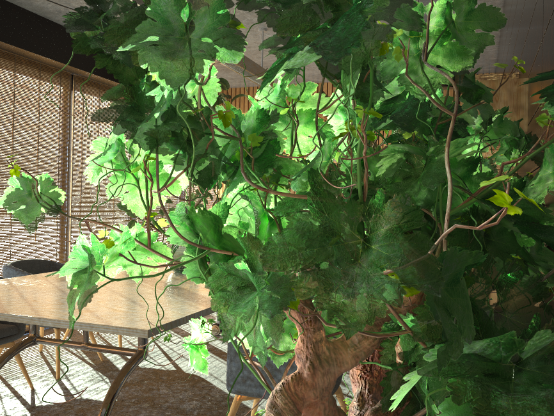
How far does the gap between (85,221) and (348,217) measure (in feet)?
1.61

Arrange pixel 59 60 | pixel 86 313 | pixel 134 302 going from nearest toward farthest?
1. pixel 86 313
2. pixel 134 302
3. pixel 59 60

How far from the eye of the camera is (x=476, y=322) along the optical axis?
18.0 inches

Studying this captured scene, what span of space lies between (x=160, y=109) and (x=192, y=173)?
72 mm

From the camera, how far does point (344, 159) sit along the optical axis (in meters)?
0.46

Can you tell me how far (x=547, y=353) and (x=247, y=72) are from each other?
18.6 ft

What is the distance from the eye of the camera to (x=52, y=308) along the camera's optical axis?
298 cm

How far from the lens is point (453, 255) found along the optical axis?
408mm

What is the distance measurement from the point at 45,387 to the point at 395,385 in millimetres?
4619

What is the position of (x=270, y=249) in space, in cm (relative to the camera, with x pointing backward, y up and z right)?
(-39, -3, 0)

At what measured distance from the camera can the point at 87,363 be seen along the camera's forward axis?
5235 mm

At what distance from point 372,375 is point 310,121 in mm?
402

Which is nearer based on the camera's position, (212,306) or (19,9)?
(212,306)

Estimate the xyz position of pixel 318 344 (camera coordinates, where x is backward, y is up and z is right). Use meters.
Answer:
(-0.65, -0.16, 0.05)

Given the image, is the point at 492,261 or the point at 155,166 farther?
the point at 155,166

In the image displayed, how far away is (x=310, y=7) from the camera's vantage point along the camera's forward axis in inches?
19.1

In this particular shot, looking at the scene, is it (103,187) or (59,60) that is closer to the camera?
(59,60)

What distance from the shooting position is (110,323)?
2657 mm

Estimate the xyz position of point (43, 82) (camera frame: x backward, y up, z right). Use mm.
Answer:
(-6440, 1446, -2683)

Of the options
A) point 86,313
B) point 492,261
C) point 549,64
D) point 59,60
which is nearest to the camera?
point 492,261

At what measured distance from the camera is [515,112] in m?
2.56

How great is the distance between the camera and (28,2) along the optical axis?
222 inches

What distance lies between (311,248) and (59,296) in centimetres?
332
